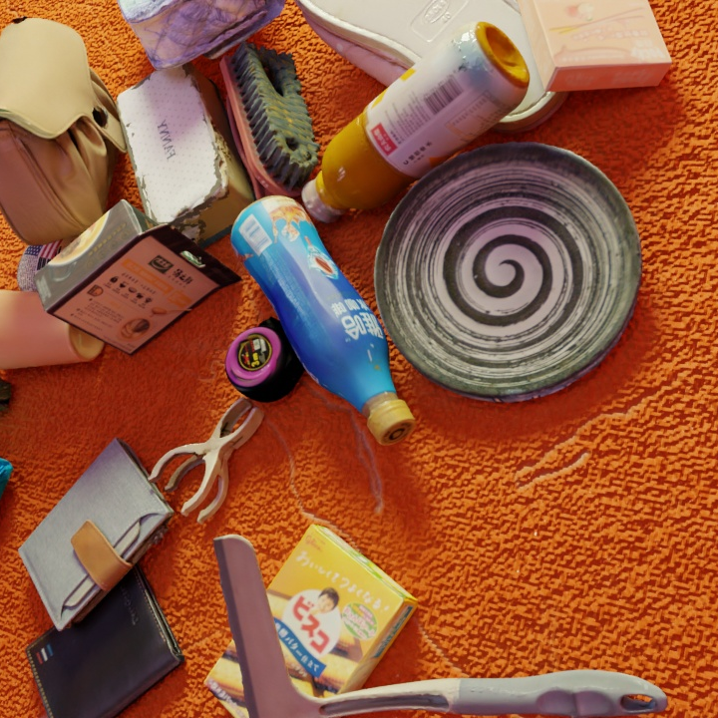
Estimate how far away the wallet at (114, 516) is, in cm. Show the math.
Edges: (147, 474), (38, 595)
Physical span ≈ 13.1 cm
Span in the image = sqrt((147 - 38)^2 + (595 - 474)^2) = 163 px
Focal length ≈ 920 px
Distance = focal length * physical span / span in the image = 920 * 13.1 / 163 = 73.9 cm
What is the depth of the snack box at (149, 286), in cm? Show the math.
Edges: (35, 284), (238, 277)
Physical span ≈ 16.7 cm
Span in the image = sqrt((238 - 35)^2 + (284 - 277)^2) = 203 px
Distance = focal length * physical span / span in the image = 920 * 16.7 / 203 = 75.7 cm
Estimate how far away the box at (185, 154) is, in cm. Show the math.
Edges: (152, 72), (212, 243)
Physical span ≈ 16.1 cm
Span in the image = sqrt((212 - 152)^2 + (243 - 72)^2) = 181 px
Distance = focal length * physical span / span in the image = 920 * 16.1 / 181 = 81.8 cm
